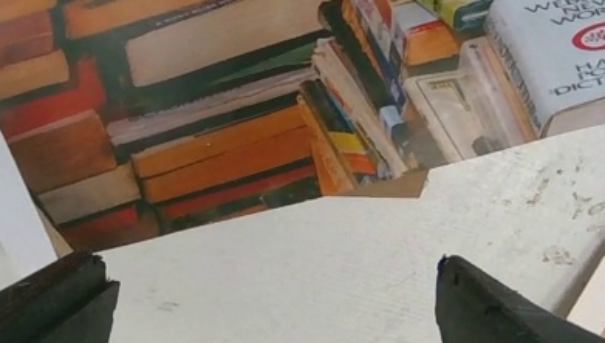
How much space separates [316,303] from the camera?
0.326 m

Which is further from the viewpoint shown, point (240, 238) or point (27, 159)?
point (240, 238)

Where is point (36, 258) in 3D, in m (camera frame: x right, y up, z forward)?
(-0.107, -0.035, 0.267)

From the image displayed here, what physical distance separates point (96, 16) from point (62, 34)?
13 mm

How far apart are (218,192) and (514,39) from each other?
0.430 feet

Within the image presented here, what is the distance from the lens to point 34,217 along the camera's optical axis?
258 mm

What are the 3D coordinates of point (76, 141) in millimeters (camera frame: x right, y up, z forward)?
(-83, 11, 245)

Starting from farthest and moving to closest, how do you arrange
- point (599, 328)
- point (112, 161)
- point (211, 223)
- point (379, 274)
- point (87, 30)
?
point (599, 328), point (379, 274), point (211, 223), point (112, 161), point (87, 30)

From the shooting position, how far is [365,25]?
24.5 centimetres

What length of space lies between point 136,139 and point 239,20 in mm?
59

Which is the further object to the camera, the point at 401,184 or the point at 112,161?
the point at 401,184

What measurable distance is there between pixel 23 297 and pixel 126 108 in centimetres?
14.0

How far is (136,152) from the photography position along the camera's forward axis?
253 millimetres

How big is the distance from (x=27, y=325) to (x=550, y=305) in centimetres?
32.4

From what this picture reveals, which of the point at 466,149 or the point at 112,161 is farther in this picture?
the point at 466,149

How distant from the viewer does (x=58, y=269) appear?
127 mm

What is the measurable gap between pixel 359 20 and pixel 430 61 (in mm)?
35

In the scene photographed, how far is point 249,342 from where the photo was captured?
1.087ft

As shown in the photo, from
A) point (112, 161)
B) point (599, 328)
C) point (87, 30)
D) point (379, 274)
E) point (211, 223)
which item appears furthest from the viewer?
point (599, 328)

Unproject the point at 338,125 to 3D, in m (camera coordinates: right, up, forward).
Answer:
(0.014, 0.018, 0.267)

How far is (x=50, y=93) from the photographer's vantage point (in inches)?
9.12

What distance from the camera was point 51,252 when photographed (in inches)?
10.51

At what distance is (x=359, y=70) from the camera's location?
0.837 ft
